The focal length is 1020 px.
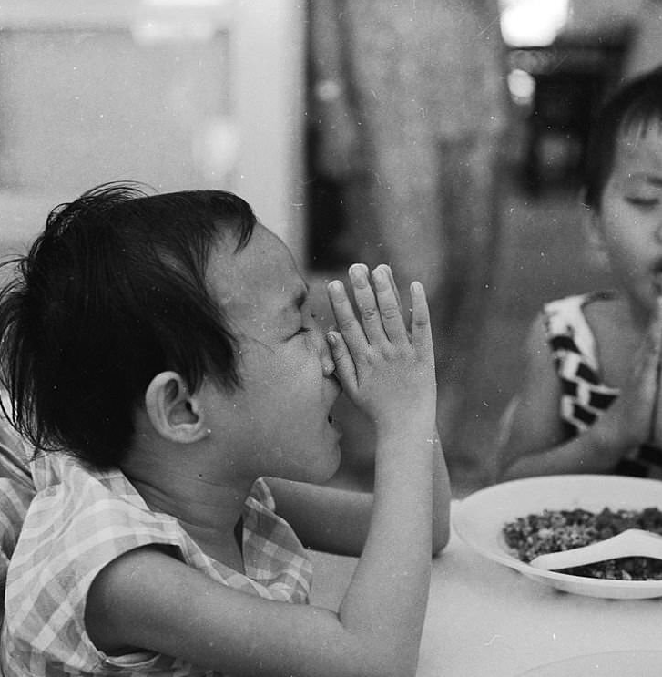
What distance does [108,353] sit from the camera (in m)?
0.71

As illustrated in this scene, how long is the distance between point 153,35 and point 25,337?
13.9 inches

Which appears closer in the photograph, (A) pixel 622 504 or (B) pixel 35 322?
(B) pixel 35 322

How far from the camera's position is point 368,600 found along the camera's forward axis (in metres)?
0.66

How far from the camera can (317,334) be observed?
0.77 metres

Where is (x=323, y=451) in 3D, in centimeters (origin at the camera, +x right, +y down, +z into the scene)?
(-1, 8, 76)

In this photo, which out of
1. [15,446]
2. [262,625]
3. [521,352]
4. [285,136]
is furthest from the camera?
[521,352]

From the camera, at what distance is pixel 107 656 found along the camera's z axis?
2.17ft

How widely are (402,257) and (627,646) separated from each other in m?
0.56

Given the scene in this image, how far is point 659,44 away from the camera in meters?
1.11

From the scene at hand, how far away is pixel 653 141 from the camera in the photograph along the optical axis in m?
1.13

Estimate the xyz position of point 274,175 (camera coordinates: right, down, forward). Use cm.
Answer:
(-5, -16, 100)

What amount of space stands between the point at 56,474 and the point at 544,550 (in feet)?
1.27

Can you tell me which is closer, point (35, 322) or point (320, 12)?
point (35, 322)

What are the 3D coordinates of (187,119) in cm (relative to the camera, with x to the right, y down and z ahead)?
(-14, -21, 97)

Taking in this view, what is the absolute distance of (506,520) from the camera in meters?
0.90

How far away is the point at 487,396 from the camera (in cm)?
127

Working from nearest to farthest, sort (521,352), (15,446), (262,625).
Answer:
(262,625)
(15,446)
(521,352)

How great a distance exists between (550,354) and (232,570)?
2.08 ft

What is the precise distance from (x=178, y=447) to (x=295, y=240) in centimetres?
32

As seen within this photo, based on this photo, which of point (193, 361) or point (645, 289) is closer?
point (193, 361)

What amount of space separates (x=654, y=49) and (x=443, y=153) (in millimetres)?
256

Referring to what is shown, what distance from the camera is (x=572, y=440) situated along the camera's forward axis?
4.05 feet
